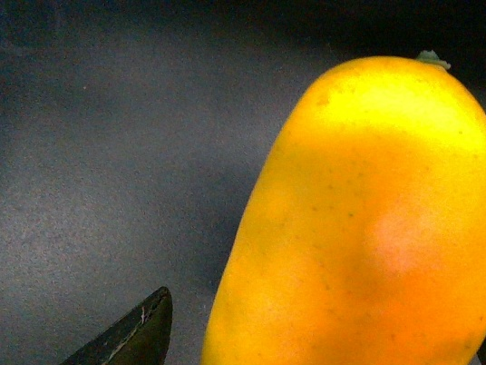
sideways and up-down fingertip shift to the longer yellow mango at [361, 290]:
0.00 meters to the right, then 0.03 meters up
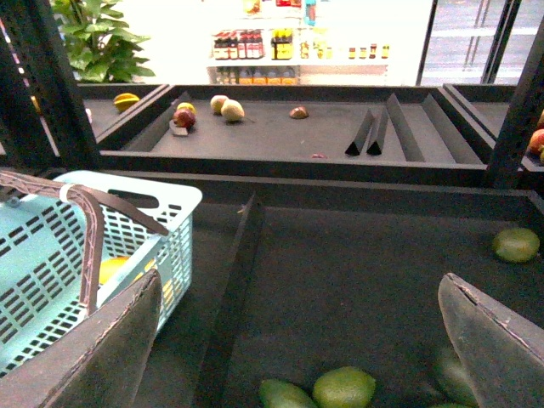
sideways and up-down fingertip shift to the lemon at [346, 387]:
0.08 meters to the right, then 0.34 meters down
